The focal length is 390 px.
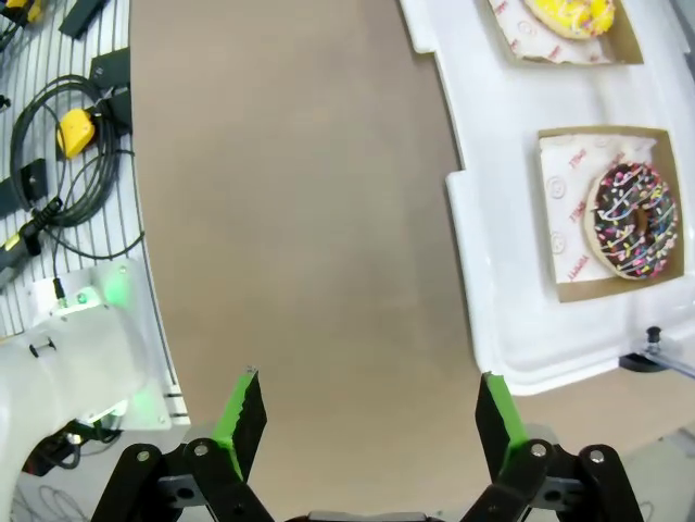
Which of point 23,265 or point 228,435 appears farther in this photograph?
point 23,265

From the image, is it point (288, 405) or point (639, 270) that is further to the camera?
point (288, 405)

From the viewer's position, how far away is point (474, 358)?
31.0cm

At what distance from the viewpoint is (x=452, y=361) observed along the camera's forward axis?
1.023 ft

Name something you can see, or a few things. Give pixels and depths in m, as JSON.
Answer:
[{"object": "sprinkled chocolate donut", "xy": [635, 220], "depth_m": 0.251}]

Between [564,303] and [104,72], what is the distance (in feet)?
2.06

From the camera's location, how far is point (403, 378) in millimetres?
316

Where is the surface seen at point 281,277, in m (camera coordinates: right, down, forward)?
(-0.054, 0.005, 0.314)

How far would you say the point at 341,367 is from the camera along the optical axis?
318 mm

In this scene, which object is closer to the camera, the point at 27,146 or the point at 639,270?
the point at 639,270

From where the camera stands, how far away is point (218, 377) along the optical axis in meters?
0.33

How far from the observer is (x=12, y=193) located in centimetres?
45.4

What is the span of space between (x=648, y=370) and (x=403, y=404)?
20.9cm

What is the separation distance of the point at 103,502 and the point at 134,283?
46.1cm

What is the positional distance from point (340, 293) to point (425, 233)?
0.268 ft

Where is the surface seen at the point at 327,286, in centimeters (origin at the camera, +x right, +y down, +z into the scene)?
(-1.7, 1.2, 31.2)

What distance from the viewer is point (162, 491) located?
3.34 inches

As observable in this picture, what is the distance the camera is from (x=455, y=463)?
32.1 cm
